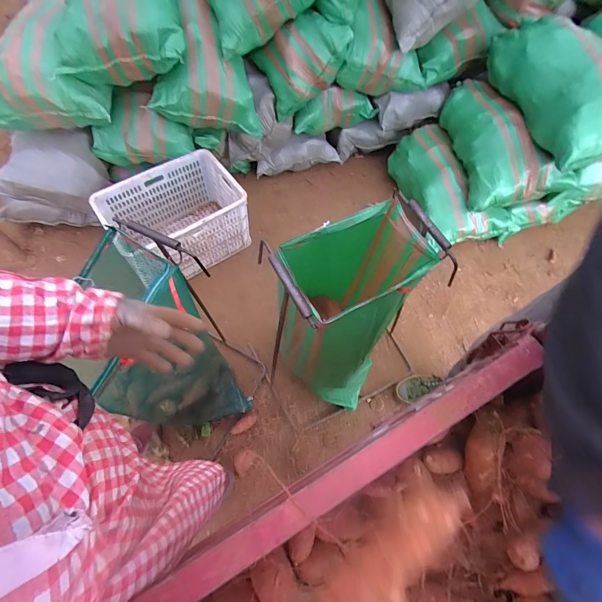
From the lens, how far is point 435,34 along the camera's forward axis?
4.413 feet

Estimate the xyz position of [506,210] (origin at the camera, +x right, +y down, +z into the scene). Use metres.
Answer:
(0.933, -0.411, 1.551)

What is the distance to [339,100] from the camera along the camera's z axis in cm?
157.1

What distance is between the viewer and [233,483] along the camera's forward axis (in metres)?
1.14

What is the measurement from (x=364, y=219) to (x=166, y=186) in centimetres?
110.3

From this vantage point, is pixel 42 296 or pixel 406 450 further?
pixel 406 450

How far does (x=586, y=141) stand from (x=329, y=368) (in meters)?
1.18

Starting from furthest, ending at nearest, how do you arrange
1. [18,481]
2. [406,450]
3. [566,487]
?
[406,450] → [566,487] → [18,481]

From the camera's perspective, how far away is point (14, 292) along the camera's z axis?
14.10 inches

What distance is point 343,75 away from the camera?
4.723 ft

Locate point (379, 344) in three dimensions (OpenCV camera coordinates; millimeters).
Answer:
(326, 182, 1422)

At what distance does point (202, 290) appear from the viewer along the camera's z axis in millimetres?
1505

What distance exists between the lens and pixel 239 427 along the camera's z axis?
1220mm

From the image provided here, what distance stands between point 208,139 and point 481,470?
1.58m

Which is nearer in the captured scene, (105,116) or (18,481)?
(18,481)

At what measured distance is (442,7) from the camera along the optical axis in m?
1.25

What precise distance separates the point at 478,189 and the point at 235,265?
43.26 inches

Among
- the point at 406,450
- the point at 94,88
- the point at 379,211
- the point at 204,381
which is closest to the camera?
the point at 406,450

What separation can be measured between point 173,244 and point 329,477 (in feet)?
1.78

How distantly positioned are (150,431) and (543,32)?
78.95 inches

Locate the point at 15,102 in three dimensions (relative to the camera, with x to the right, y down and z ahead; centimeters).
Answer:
(-100.7, -69.9, 120.5)

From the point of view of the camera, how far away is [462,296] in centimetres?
153.4

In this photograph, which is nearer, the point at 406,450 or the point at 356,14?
the point at 406,450
